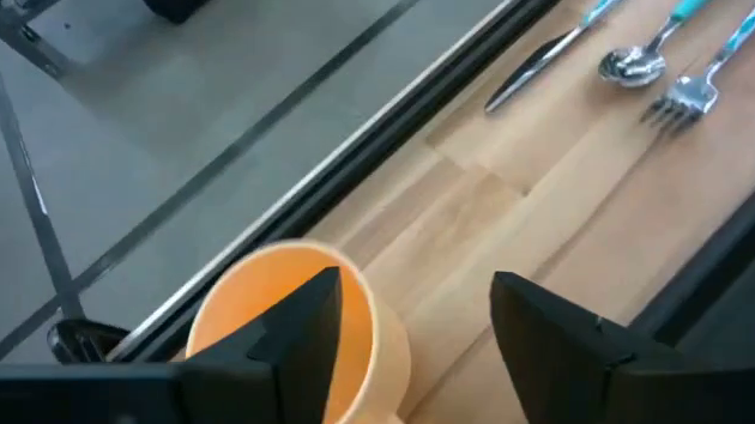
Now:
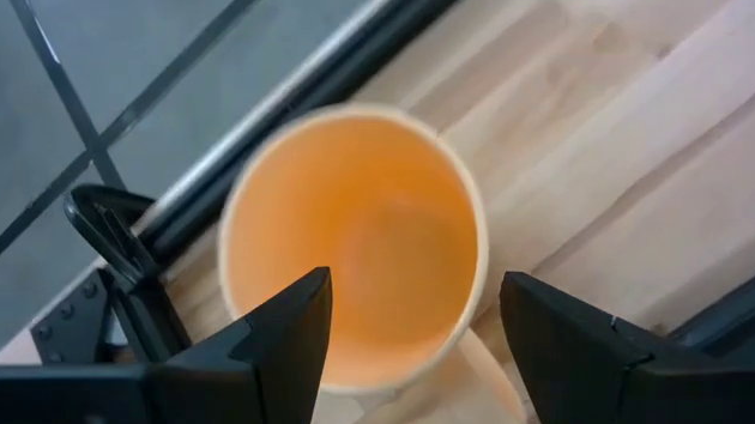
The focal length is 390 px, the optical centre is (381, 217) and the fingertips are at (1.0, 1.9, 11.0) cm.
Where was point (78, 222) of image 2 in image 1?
[58, 350]
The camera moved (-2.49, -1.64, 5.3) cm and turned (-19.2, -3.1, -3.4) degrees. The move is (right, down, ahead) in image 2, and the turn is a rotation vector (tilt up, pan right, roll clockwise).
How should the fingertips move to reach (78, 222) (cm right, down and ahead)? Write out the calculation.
Same point in image 1: (58, 350)
Lens distortion: small, but the point shifts too little to triangulate reliably
Estimated depth: about 24.1 cm
Right of the camera: about -19.0 cm
Down from the camera: about 0.3 cm
From the fingertips = (right, down, depth) - fingertips = (-19.0, 0.3, 24.1) - (1.0, 1.9, 11.0) = (-20.0, -1.6, 13.1) cm
If I closed now, would that point be between the fingertips? no
